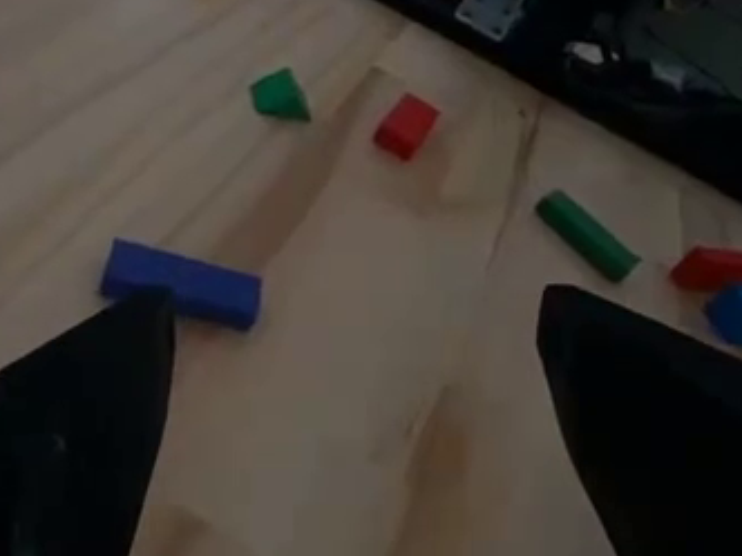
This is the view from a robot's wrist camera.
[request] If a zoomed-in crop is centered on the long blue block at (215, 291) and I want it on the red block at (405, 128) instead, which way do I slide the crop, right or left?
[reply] right
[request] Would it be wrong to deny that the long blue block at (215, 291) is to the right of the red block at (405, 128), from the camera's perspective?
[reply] no
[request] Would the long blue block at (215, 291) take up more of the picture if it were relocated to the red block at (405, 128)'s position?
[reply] no
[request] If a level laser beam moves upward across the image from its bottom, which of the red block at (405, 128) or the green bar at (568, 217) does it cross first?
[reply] the green bar
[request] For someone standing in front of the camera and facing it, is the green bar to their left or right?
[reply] left
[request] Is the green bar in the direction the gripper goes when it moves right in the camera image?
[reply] yes
